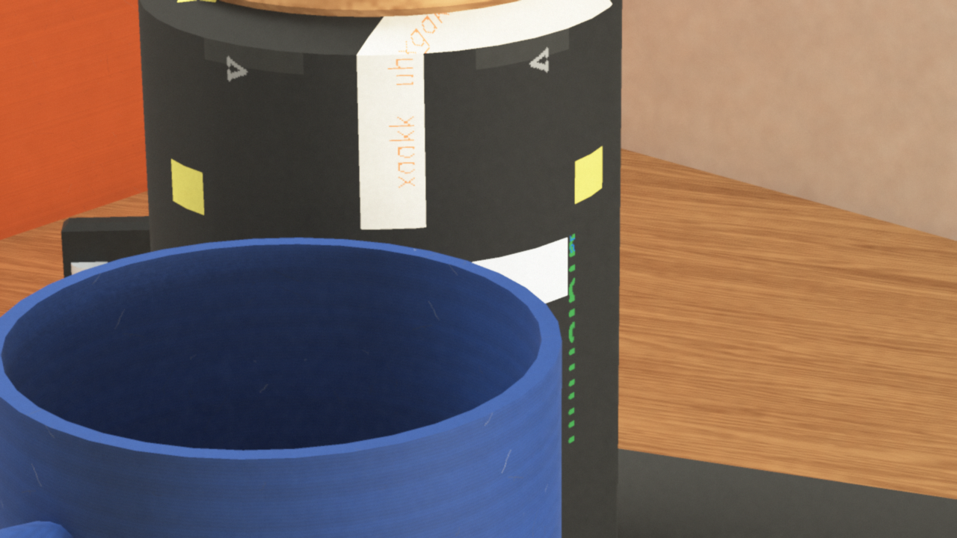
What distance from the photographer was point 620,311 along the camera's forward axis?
14.297 feet

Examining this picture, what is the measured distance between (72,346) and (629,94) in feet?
14.92

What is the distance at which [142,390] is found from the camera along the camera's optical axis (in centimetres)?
48.9

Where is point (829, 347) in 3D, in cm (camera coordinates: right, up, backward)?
(49.7, -11.1, -422.4)

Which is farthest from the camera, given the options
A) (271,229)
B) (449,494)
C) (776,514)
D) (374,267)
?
(776,514)

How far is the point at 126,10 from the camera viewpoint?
4.74 meters

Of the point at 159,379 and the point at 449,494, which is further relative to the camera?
the point at 159,379

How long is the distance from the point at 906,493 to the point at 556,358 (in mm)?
217

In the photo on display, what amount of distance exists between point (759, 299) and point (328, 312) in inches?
154.72

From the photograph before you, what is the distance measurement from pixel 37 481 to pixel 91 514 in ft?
0.04

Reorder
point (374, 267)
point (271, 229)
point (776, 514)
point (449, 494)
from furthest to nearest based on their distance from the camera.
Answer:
point (776, 514) → point (271, 229) → point (374, 267) → point (449, 494)

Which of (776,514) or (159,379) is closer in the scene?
(159,379)

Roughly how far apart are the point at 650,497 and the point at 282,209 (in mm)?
150

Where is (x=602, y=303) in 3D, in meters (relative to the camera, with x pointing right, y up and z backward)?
(0.023, -0.006, -0.555)

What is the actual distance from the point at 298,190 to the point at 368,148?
1.5 centimetres

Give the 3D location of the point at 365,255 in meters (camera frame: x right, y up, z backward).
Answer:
(-0.018, 0.002, -0.487)

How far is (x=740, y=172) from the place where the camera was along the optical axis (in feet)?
16.02

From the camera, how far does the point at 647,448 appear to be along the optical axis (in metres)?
3.91

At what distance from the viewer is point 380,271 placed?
0.49 meters

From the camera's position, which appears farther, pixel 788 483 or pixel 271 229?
pixel 788 483

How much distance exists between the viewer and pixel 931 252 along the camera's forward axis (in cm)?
457.4

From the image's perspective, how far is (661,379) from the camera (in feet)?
13.52

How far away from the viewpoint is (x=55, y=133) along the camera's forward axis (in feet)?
15.39
